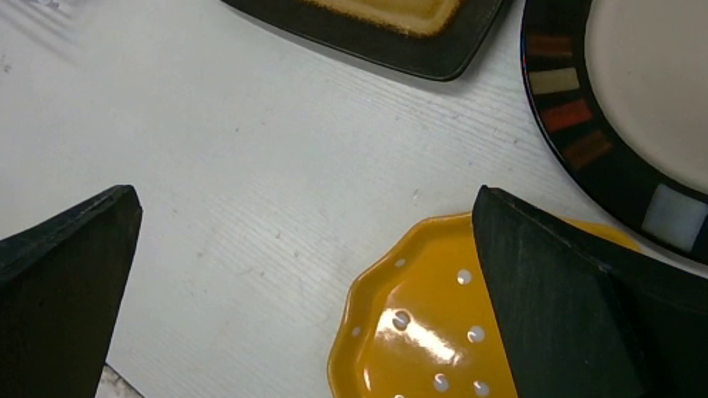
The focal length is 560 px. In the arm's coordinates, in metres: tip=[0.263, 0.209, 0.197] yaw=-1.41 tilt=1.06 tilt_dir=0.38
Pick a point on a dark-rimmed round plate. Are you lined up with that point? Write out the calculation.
Dark-rimmed round plate: at (691, 50)
Spot straight below the gripper: (428, 204)
Offset right in the picture: about 0.138 m
Offset up in the picture: about 0.077 m
Picture right, in the arm's axes = (cos(yaw), sin(yaw)) = (cos(-1.41), sin(-1.41)) = (0.160, -0.987)
Picture up, in the arm's axes = (-sin(yaw), cos(yaw)) = (0.987, 0.160)
Move = offset right * picture right + offset up * picture up = 0.138 * (0.160, -0.987) + 0.077 * (0.987, 0.160) = (0.098, -0.124) m
New position = tip + move = (0.263, 0.209) + (0.098, -0.124) = (0.361, 0.085) m
Length of the move = sqrt(0.098^2 + (-0.124)^2) = 0.158 m
Lined up (within 0.02 m)? 0.158 >= 0.02, so no
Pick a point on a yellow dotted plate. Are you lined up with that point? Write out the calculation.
Yellow dotted plate: at (449, 384)
Spot straight below the gripper: (428, 204)
Offset right in the picture: about 0.009 m
Offset up in the picture: about -0.098 m
Picture right, in the arm's axes = (cos(yaw), sin(yaw)) = (cos(-1.41), sin(-1.41)) = (0.160, -0.987)
Picture up, in the arm's axes = (-sin(yaw), cos(yaw)) = (0.987, 0.160)
Move = offset right * picture right + offset up * picture up = 0.009 * (0.160, -0.987) + (-0.098) * (0.987, 0.160) = (-0.095, -0.025) m
New position = tip + move = (0.263, 0.209) + (-0.095, -0.025) = (0.168, 0.184) m
Length of the move = sqrt((-0.095)^2 + (-0.025)^2) = 0.098 m
Lined up (within 0.02 m)? 0.098 >= 0.02, so no
